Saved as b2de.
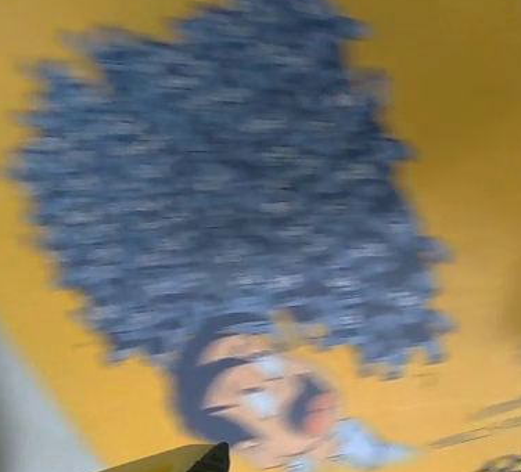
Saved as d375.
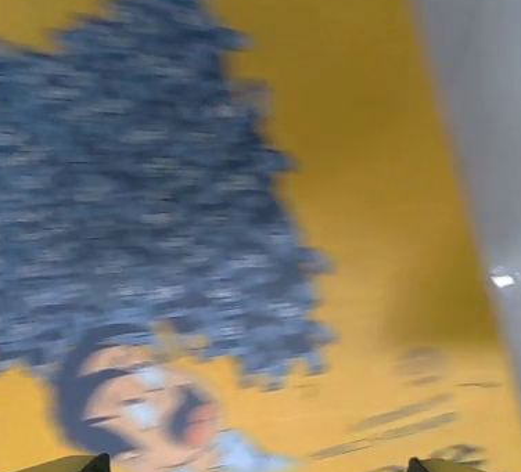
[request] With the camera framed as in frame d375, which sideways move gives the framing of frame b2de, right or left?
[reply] left
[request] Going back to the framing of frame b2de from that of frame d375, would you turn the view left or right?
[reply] left
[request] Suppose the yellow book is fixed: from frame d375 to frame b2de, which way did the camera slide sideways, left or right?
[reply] left
